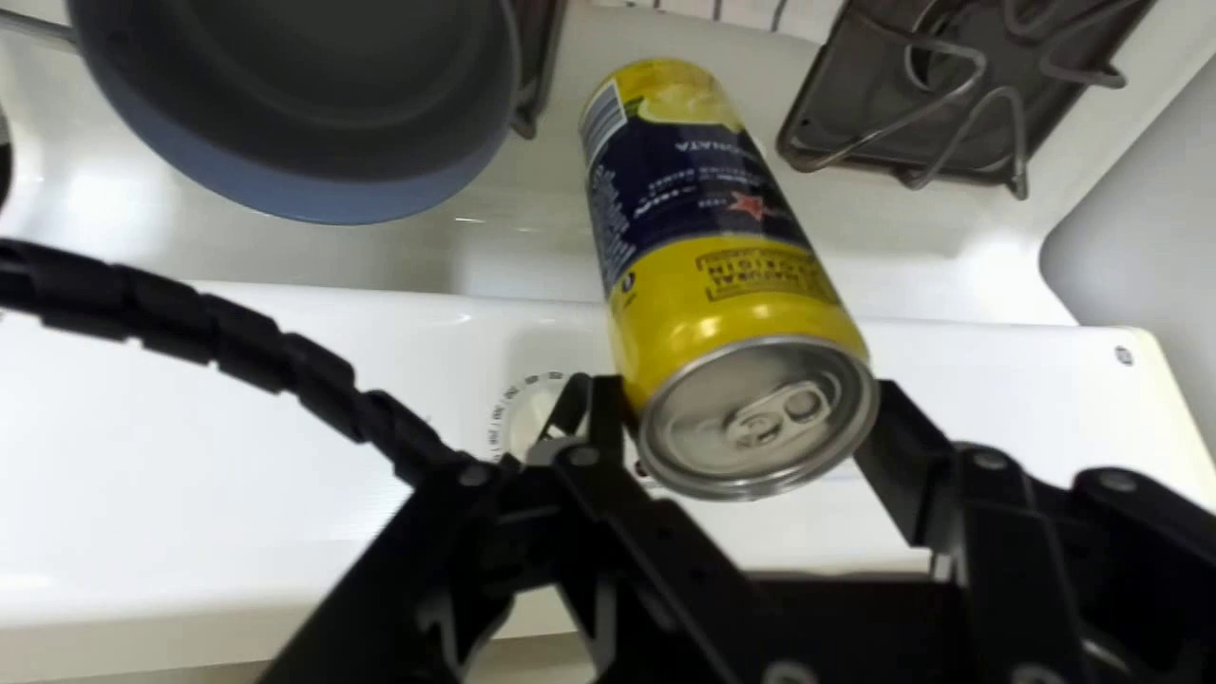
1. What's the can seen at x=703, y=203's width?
0.049 m
